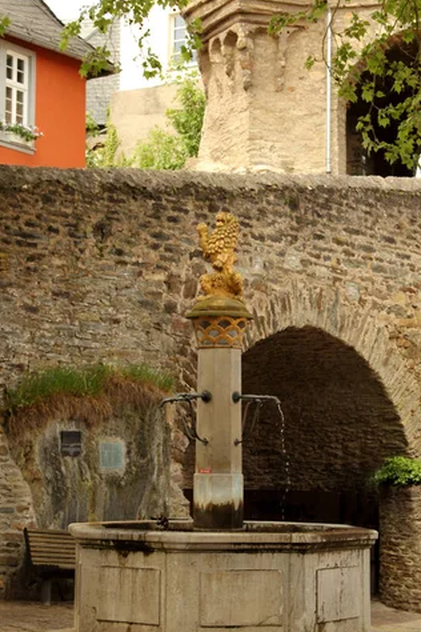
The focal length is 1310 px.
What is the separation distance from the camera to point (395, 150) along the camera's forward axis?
1204 centimetres

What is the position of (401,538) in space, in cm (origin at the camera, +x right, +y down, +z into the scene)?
(241, 280, 1659)

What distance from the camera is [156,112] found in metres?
37.1

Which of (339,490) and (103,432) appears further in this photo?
(339,490)

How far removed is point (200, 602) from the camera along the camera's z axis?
8.65 m

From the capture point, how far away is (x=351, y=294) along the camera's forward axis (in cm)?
1602

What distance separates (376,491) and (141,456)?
643 cm

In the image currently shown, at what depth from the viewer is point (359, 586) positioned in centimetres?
946

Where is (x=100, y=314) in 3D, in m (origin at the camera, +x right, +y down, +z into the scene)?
(-1.11, -0.02, 13.30)

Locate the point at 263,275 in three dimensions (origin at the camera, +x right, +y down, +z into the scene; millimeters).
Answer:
(596, -460, 14873)

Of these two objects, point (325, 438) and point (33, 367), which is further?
point (325, 438)

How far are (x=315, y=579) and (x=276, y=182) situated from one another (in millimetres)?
7044

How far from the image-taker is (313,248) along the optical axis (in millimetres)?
15582

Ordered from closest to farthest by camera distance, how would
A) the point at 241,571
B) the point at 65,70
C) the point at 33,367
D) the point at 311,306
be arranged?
1. the point at 241,571
2. the point at 33,367
3. the point at 311,306
4. the point at 65,70

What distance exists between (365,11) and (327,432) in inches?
413

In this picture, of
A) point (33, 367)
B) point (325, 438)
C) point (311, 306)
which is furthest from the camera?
point (325, 438)

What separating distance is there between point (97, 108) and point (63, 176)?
1069 inches

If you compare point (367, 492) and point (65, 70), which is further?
point (65, 70)

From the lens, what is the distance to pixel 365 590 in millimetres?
9542

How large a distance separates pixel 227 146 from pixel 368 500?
958 centimetres

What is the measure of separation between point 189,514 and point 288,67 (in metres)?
14.1

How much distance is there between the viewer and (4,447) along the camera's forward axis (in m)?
12.3

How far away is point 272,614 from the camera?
874cm
